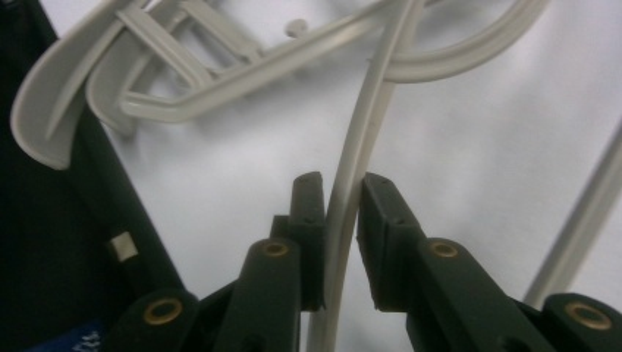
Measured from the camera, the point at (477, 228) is 15 cm away.
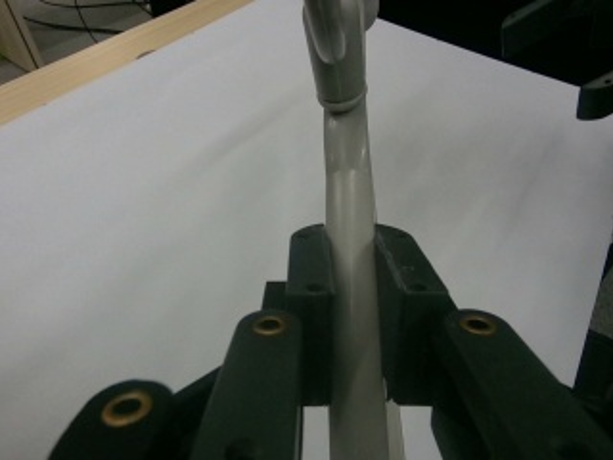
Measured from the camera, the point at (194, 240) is 31 cm away.
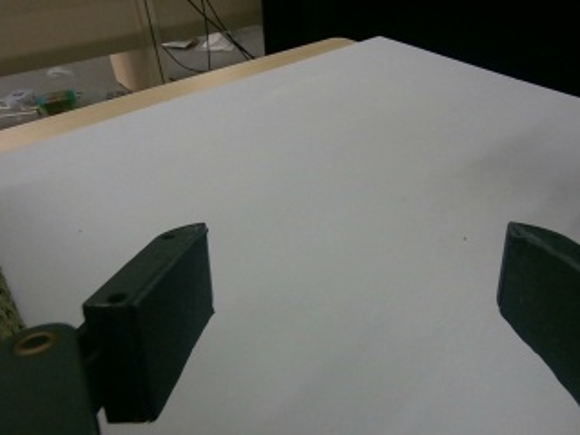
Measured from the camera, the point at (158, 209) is 33 cm away.
